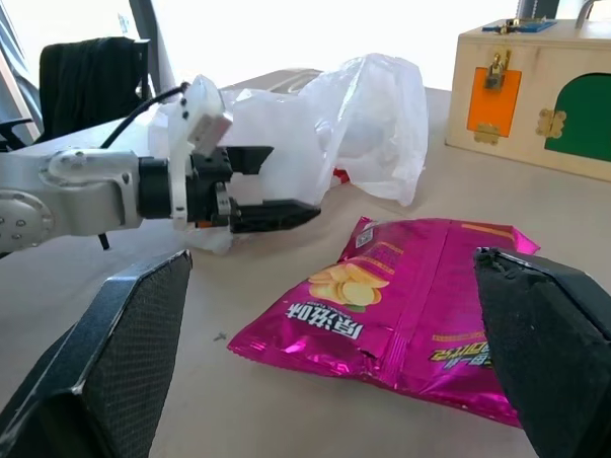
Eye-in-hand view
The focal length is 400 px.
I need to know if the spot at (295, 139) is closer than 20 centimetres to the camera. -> No
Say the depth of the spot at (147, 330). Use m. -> ~0.073 metres
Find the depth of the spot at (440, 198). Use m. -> ~0.402 metres
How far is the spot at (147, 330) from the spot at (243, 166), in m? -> ~0.291 metres
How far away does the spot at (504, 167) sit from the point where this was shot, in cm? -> ~44.2 centimetres
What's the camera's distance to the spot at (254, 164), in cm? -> ~35.5 centimetres
